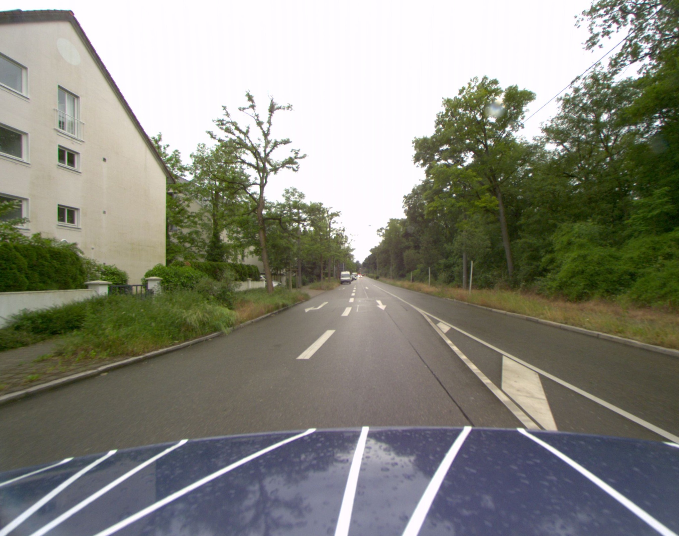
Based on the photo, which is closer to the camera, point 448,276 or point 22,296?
point 22,296

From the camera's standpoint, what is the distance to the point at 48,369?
584cm

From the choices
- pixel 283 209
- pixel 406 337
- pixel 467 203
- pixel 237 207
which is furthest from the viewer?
pixel 237 207

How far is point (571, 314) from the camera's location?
8.65 m

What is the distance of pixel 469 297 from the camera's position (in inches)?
628

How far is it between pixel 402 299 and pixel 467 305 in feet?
14.3

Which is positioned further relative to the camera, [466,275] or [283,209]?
[466,275]

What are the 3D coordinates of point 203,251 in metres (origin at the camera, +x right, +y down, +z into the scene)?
(-12.21, -1.50, 29.04)

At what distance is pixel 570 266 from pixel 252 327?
1597 cm

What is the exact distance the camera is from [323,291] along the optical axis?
3188 cm

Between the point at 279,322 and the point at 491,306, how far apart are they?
9381 mm

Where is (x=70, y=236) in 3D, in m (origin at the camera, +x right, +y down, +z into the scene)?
(-12.17, -1.41, 15.13)

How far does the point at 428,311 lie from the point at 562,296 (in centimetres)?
849

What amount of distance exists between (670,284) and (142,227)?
26043 mm

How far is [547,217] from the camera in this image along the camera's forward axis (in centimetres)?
2080

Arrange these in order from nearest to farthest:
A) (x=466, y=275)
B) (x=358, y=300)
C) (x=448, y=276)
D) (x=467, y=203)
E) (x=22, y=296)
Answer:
(x=22, y=296) → (x=358, y=300) → (x=467, y=203) → (x=466, y=275) → (x=448, y=276)

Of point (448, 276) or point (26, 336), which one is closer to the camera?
point (26, 336)

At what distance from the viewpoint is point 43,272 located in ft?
30.6

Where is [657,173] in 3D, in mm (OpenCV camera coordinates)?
(18109, -5375, 15680)

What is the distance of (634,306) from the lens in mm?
12076

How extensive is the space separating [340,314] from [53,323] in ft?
28.2

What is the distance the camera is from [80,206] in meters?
15.6

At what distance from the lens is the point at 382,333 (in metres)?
8.26
